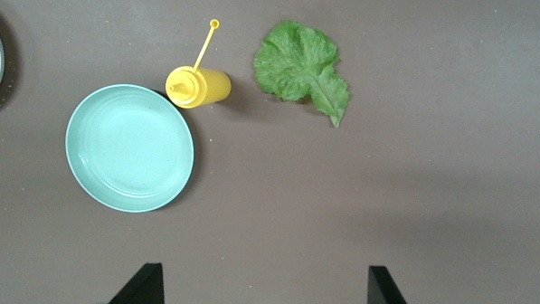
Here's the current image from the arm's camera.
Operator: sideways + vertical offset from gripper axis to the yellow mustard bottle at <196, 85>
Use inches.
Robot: left by 3.6, up by 4.0
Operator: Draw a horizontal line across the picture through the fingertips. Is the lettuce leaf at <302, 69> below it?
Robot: no
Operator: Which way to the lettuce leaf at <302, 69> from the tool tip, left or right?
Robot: right
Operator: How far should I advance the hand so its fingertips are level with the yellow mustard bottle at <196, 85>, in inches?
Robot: 9.4
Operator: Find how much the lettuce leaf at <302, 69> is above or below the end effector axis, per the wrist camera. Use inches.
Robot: up by 5.2
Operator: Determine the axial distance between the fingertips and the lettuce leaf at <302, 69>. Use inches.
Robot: 14.5
